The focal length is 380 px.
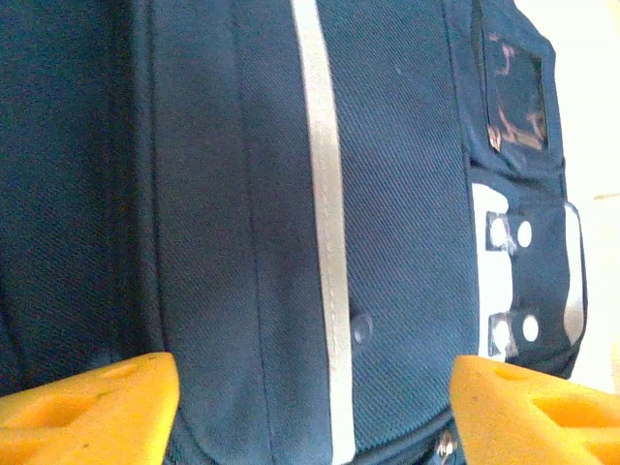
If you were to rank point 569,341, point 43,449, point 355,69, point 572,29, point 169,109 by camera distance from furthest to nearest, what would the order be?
point 572,29 → point 569,341 → point 355,69 → point 169,109 → point 43,449

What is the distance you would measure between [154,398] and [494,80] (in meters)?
0.273

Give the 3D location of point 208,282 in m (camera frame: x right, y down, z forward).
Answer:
(-0.027, 0.013, 0.103)

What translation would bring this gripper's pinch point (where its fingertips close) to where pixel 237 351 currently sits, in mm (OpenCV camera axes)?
(-21, -2, 14)

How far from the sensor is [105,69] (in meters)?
0.103

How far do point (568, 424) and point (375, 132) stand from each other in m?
0.111

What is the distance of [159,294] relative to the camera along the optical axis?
95 millimetres

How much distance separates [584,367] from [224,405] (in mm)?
554

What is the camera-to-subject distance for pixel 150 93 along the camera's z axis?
0.327 feet

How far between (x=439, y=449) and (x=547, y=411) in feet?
0.398

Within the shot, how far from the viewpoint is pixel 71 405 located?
0.072 metres

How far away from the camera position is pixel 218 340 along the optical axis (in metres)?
0.104

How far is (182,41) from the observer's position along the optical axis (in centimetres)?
10.6

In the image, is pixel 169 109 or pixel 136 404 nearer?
pixel 136 404

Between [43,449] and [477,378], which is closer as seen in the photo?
[43,449]

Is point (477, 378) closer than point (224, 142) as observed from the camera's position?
Yes

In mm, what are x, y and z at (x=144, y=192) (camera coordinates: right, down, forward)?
(-41, -11, 96)

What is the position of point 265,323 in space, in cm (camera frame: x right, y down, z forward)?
(-1.3, 2.6, 11.4)

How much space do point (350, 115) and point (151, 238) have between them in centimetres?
8.6

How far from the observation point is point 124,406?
0.227 ft

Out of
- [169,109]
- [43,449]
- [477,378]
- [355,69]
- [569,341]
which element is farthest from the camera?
[569,341]

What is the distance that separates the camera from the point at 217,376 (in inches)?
4.05

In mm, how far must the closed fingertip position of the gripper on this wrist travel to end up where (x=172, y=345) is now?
36

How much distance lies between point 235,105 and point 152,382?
7.9 cm

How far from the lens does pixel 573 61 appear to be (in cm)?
42.2

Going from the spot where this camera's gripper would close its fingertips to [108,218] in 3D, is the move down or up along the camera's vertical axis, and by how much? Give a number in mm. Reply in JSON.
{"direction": "up", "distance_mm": 39}

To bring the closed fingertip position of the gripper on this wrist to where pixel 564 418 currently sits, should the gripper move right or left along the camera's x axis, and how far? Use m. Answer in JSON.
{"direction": "right", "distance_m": 0.048}
